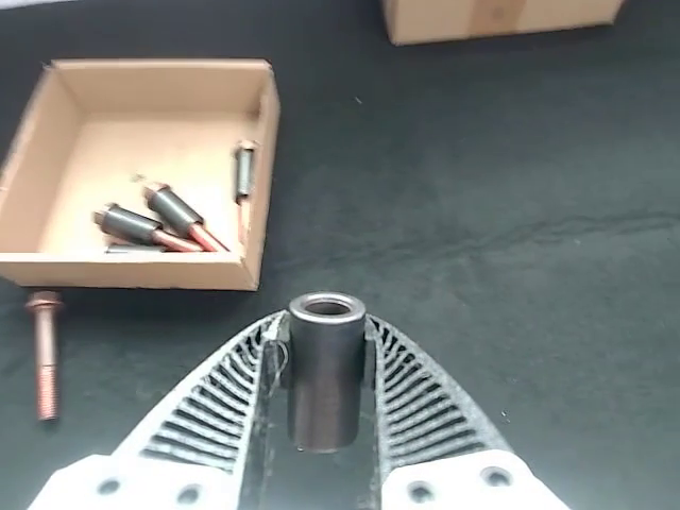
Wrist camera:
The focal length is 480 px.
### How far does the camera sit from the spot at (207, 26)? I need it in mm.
432 mm

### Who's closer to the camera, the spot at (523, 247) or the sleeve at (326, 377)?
the sleeve at (326, 377)

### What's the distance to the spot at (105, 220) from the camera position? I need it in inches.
12.1 in

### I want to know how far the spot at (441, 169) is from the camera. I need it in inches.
13.4 in

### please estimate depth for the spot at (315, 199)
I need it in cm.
33.6 cm

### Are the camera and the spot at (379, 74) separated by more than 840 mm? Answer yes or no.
no

